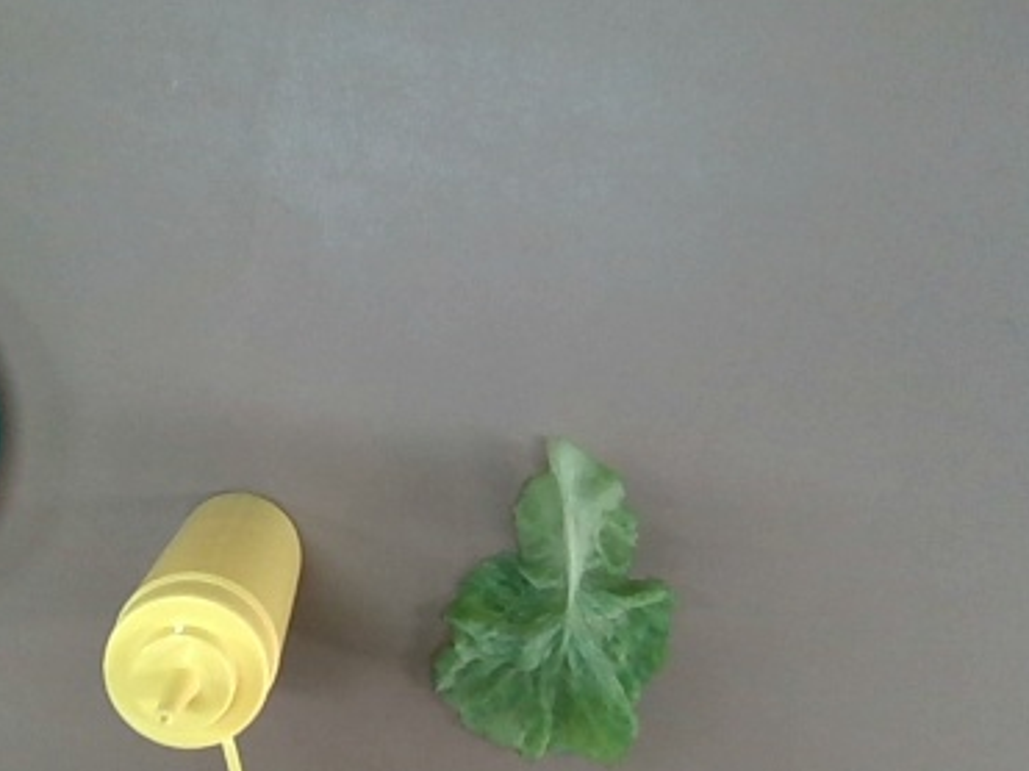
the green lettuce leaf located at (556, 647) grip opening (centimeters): 10.8
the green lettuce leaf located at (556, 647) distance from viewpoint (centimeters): 54.5
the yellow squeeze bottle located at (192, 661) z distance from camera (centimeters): 38.6
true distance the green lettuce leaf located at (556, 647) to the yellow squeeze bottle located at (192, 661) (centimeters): 22.3
